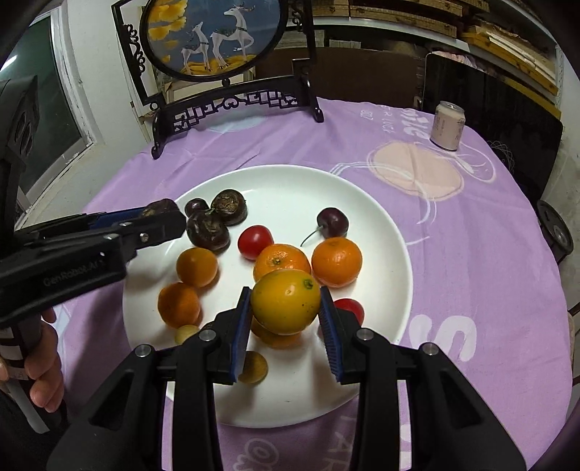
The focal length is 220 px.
(1) Say which is more distant from the camera: the spot at pixel x=130, y=323 or the spot at pixel x=366, y=98.
Solution: The spot at pixel x=366, y=98
(2) which of the spot at pixel x=256, y=341 and the spot at pixel x=212, y=258 does the camera see from farther away
Solution: The spot at pixel x=212, y=258
(3) How far does the spot at pixel x=366, y=98 sit from the spot at pixel x=130, y=323 (centimetres)? A rough figure will do.
Solution: 116 centimeters
(4) The spot at pixel x=430, y=166 vs the spot at pixel x=377, y=232: how much deeper into the scene is the first (centimetres)? A rough figure will do.
Solution: 10 centimeters
